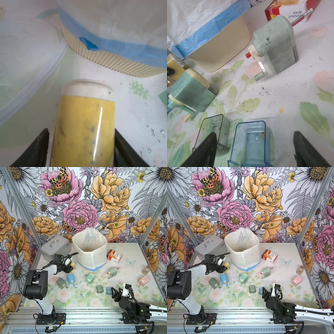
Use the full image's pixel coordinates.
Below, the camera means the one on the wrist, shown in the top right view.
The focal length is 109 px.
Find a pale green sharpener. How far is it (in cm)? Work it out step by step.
Location: (275, 48)
Opposite edges: (264, 25), (279, 72)
Size in pixels = sqrt((279 - 264)**2 + (72 - 25)**2) = 49 px
Actual size ~ 9.0 cm
Depth = focal length * actual size / size in pixels = 109 * 9.0 / 49 = 20.0 cm
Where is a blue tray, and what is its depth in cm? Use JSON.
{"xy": [251, 142], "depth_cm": 17.3}
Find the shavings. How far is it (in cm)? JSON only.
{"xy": [264, 88], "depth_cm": 22.1}
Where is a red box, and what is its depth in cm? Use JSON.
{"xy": [295, 1], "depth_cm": 29.1}
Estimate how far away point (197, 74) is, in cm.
22.9
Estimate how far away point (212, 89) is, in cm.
26.1
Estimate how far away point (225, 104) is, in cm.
24.3
